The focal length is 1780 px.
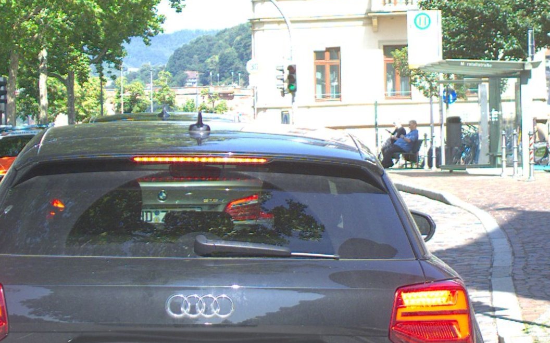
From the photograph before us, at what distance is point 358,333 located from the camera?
4.91 metres

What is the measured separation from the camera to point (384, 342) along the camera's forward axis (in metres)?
5.18

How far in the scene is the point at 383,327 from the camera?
495cm

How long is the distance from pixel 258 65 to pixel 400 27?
5.63m

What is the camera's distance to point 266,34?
68.8 m

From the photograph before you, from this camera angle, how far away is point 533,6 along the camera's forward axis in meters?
43.5

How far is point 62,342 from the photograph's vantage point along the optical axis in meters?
4.91

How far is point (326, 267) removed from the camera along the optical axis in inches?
197

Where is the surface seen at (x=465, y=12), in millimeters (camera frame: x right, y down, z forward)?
(4717, -3920, 44289)

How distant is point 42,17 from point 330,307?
69.5 m

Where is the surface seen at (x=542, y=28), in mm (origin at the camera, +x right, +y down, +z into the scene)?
(6465, -3431, 43291)

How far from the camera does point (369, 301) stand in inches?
195

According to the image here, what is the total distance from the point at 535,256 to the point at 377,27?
5136 cm

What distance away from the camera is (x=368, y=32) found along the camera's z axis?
6881cm

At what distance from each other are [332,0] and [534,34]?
85.2 feet

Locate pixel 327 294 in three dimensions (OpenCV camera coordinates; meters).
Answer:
(0.15, 0.34, 5.04)
